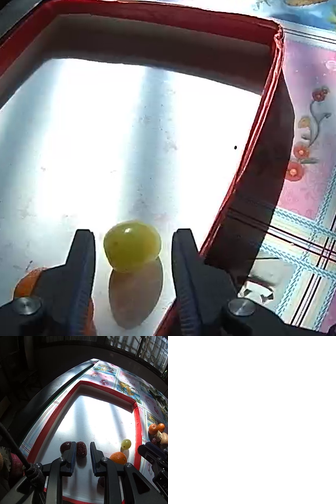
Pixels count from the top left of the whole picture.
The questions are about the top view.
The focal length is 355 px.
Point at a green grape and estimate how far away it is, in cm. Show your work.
Position in the image: (131, 246)
Edge pixels: (107, 258), (156, 230)
Size in pixels = sqrt((156 - 107)^2 + (258 - 230)^2) = 56 px
Actual size ≈ 2.5 cm
Depth = focal length * actual size / size in pixels = 355 * 2.5 / 56 = 15.8 cm
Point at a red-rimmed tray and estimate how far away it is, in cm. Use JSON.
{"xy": [250, 138], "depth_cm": 15.5}
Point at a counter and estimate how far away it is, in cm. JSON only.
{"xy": [325, 82], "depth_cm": 19.9}
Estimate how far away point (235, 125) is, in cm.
19.7
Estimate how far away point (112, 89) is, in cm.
24.1
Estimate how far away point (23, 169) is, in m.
0.22
